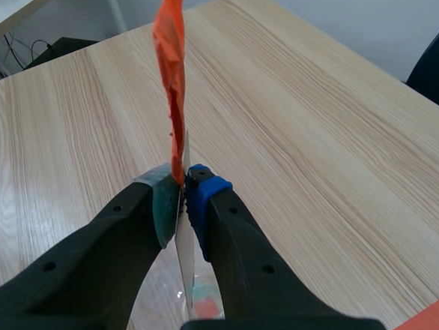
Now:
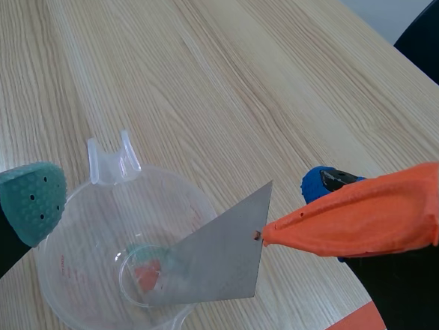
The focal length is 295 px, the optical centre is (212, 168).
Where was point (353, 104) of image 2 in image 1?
[369, 143]
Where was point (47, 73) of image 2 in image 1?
[111, 150]
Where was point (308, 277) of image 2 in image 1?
[340, 304]
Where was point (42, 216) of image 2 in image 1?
on the gripper
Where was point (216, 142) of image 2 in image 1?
[250, 191]
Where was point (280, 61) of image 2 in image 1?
[299, 113]
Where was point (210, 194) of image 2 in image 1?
hidden
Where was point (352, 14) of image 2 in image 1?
[361, 59]
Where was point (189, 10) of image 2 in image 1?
[217, 80]
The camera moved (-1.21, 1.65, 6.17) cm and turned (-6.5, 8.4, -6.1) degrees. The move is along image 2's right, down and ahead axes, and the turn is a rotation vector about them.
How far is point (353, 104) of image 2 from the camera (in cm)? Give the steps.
Match in image 1: (369, 143)
Lens distortion: small
Corrected for the turn = (369, 143) rotated by (6.5, -8.4, 6.1) degrees = (322, 125)
Shift in x = 322 - 353 = -31 px
Pixels from centre = 322 - 212 = 110 px
Depth = (focal length * move right - pixels from centre * move ahead) / shift = (295 * (-1.21) - 110 * 6.17) / (-31) = (-356.95 - 678.7) / (-31) = -1035.65 / (-31) = 33.4 cm
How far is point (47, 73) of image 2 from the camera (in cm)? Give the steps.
Match in image 1: (111, 150)
Lens distortion: small
Corrected for the turn = (111, 150) rotated by (6.5, -8.4, 6.1) degrees = (62, 100)
Shift in y = 100 - 73 = 27 px
Pixels from centre = 100 - 168 = -68 px
Depth = (focal length * move down - pixels from centre * move ahead) / shift = (295 * 1.65 - (-68) * 6.17) / 27 = (486.75 - (-419.56)) / 27 = 906.31 / 27 = 33.6 cm
